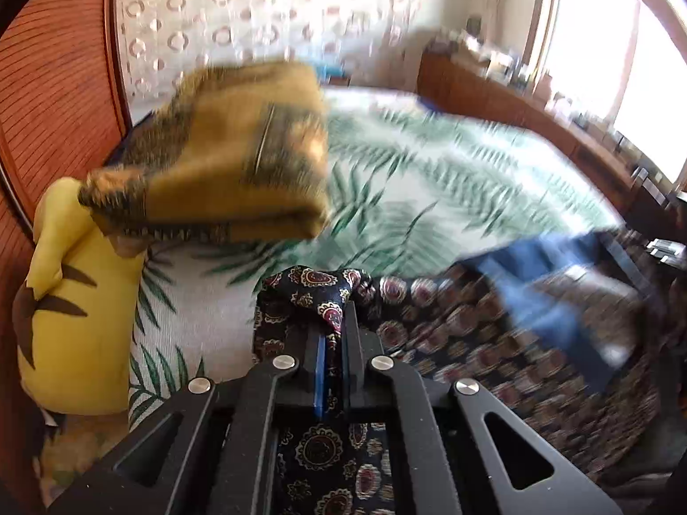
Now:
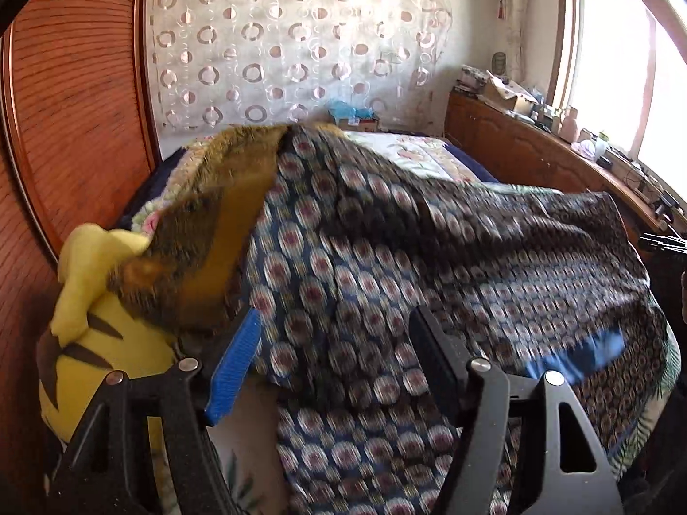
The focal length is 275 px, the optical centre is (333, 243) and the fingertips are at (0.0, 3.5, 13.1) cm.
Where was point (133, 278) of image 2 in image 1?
[105, 183]
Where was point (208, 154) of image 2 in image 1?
[181, 89]
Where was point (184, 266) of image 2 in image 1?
[155, 169]
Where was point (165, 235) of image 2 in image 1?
[138, 150]
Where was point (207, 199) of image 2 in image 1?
[179, 112]
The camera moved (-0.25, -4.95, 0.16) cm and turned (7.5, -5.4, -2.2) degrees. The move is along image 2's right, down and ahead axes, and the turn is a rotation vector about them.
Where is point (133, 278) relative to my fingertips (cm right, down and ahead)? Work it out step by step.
Same point in image 1: (105, 183)
Lens distortion: too large to triangulate
Estimated depth ≈ 14.4 cm
Right of the camera ≈ -13.1 cm
Down from the camera ≈ 2.3 cm
Offset = (right, down, depth) − fingertips = (-13.1, 2.3, 14.4) − (0.0, 3.5, 13.1) = (-13.1, -1.2, 1.3) cm
Between the fingers? no
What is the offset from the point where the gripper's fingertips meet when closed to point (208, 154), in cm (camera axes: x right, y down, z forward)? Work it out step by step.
Same point in image 1: (181, 89)
Lens distortion: too large to triangulate
Estimated depth ≈ 29.1 cm
Right of the camera ≈ -14.9 cm
Down from the camera ≈ -10.7 cm
Offset = (right, down, depth) − fingertips = (-14.9, -10.7, 29.1) − (0.0, 3.5, 13.1) = (-14.9, -14.2, 16.0) cm
Between the fingers? no
